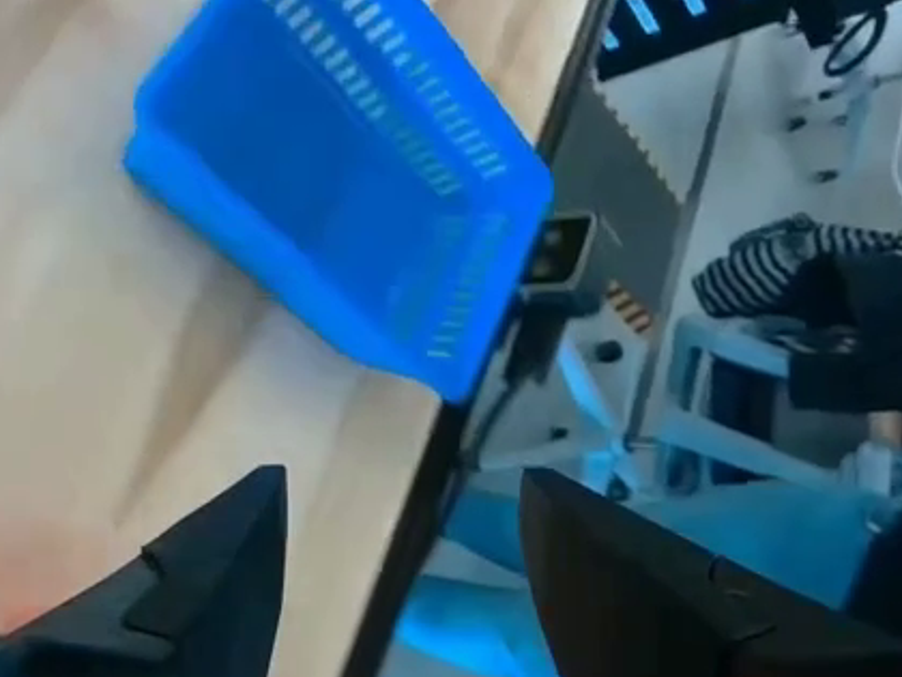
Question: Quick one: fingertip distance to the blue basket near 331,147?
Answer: 9 inches away.

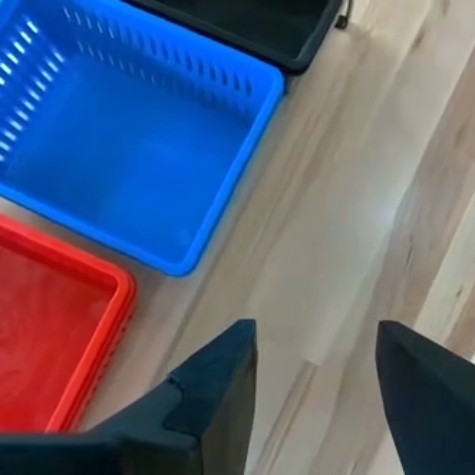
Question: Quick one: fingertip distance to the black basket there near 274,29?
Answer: 11 inches away.

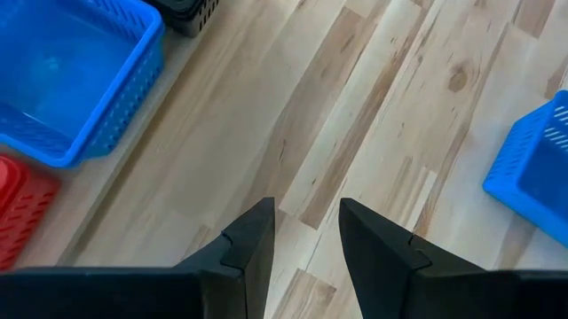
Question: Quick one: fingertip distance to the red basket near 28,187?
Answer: 7 inches away.

